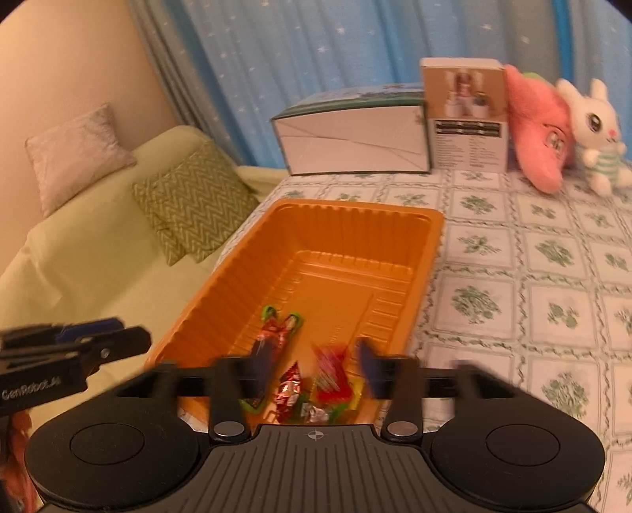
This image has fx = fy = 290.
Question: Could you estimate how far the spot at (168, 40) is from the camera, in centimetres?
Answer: Roughly 87.4 centimeters from the viewpoint.

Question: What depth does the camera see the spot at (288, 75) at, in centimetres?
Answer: 83.1 centimeters, roughly.

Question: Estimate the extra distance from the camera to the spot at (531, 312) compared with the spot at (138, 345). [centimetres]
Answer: That's about 7.8 centimeters.

